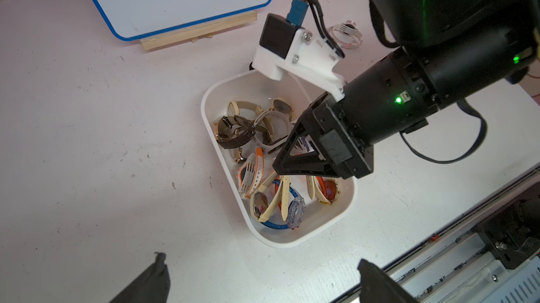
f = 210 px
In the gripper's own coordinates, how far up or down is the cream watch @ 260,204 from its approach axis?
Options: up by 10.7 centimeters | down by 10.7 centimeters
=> down by 10.7 centimeters
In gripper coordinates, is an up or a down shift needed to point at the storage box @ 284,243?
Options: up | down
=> down
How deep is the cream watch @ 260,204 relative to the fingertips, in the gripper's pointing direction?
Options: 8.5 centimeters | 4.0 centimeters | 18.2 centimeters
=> 18.2 centimeters
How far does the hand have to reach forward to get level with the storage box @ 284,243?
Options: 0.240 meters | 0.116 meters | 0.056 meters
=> 0.116 meters
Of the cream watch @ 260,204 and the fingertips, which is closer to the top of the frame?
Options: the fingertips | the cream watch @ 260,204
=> the cream watch @ 260,204
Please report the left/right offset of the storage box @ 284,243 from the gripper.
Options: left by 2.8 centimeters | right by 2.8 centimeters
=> right by 2.8 centimeters
